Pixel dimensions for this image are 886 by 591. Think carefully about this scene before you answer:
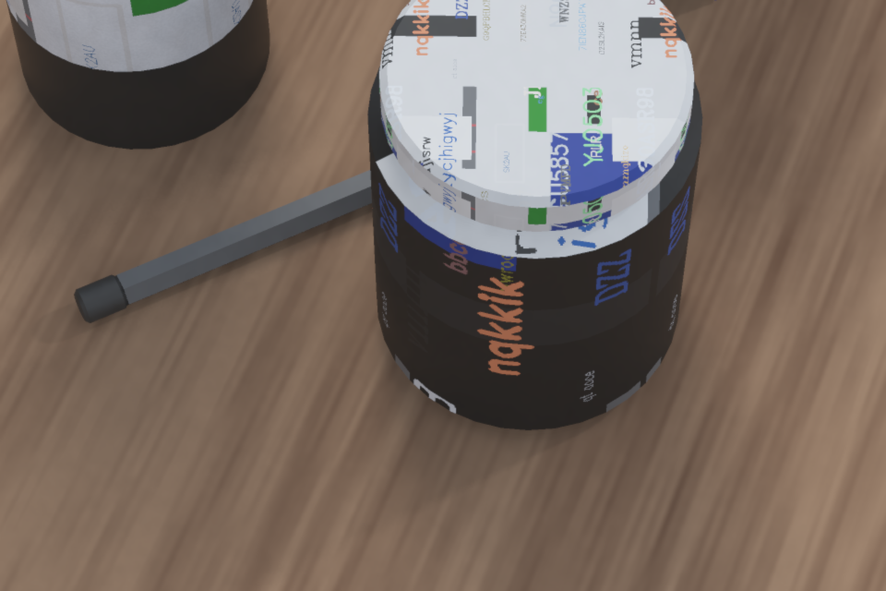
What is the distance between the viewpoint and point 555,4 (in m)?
0.725

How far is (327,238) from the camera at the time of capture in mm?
827

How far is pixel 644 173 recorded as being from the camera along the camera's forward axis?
2.298 feet

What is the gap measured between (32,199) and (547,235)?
194 mm

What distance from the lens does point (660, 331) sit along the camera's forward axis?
2.554 feet

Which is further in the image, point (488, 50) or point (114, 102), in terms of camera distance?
point (114, 102)

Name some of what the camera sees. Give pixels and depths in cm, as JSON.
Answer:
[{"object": "pencil", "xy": [221, 247], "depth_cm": 81.4}]

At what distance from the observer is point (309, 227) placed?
2.698ft

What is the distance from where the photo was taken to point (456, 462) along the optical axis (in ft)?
2.589

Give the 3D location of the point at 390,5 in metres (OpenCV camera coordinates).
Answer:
(-0.016, -0.089, 0.870)

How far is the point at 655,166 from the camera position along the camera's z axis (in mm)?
703

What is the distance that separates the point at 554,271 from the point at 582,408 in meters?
0.077

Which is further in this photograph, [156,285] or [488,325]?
[156,285]

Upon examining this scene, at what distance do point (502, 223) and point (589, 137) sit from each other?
30mm

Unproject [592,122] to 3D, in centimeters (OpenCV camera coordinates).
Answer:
(3.7, -4.3, 70.6)

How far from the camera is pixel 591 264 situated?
71.6 centimetres
